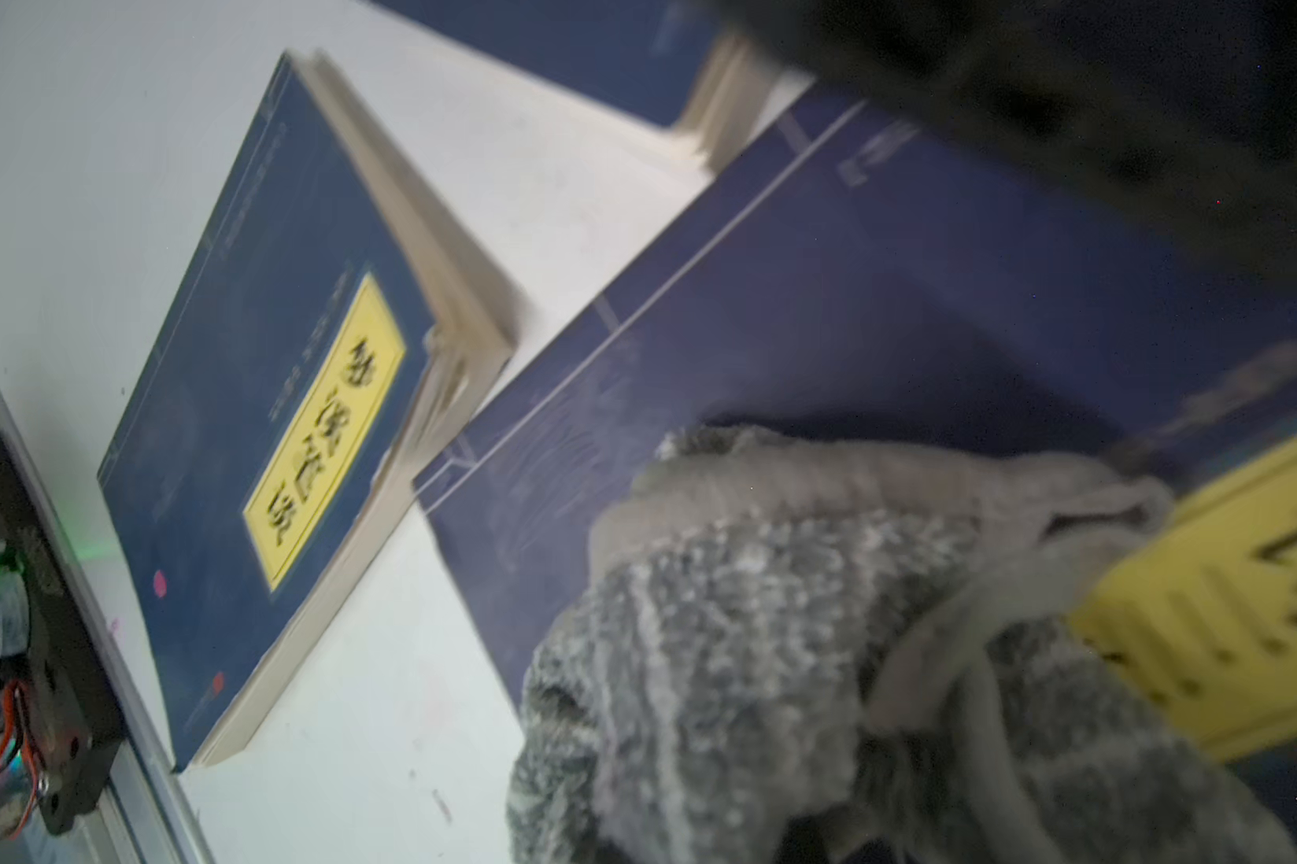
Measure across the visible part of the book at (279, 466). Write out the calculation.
True size ≈ 20.0 cm
Edges: (168, 717), (411, 168)
Size in pixels = √((411 - 168)² + (717 - 168)²) = 600 px
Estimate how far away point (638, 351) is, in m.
0.12
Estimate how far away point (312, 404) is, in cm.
15.9
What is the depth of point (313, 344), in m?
0.16
